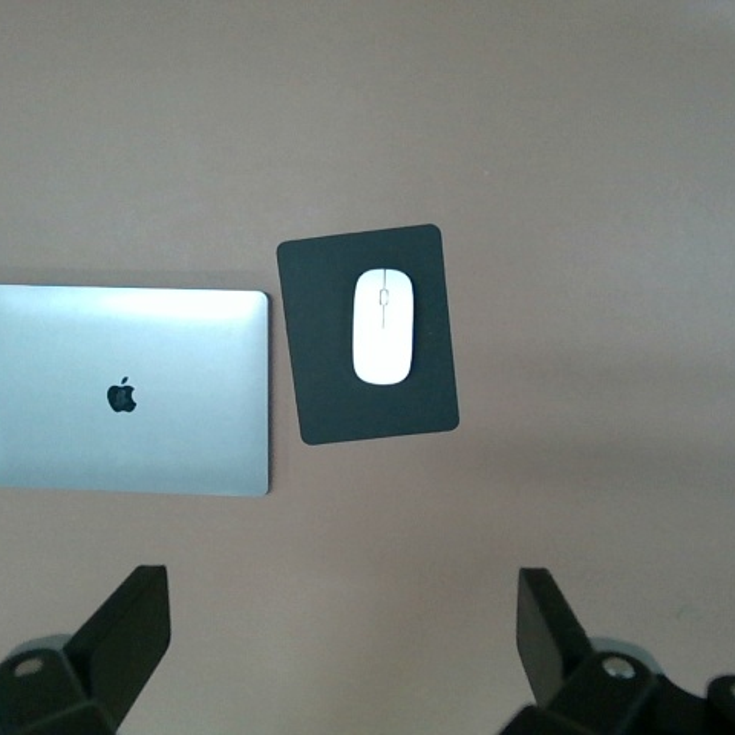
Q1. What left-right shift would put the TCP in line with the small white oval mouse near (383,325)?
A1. I'd say 0.013 meters right.

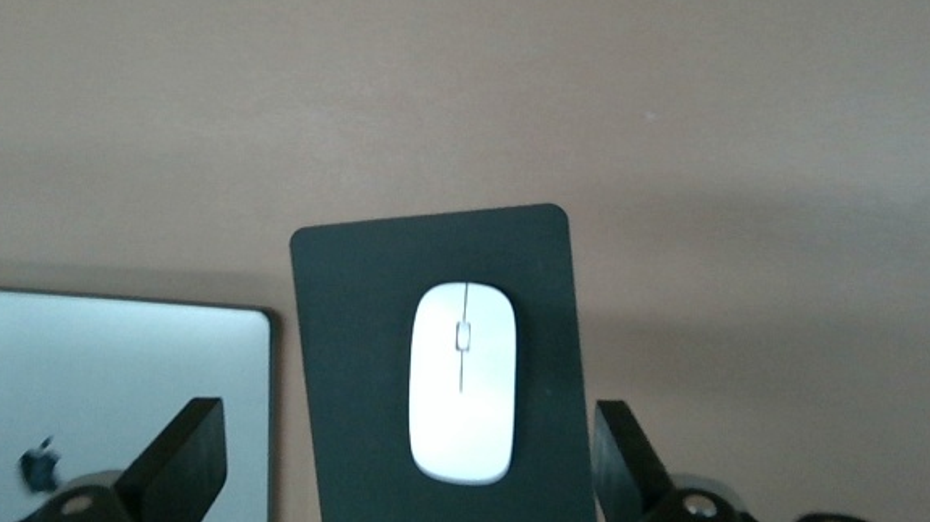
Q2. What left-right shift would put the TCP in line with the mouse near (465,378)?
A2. I'd say 0.019 meters right.

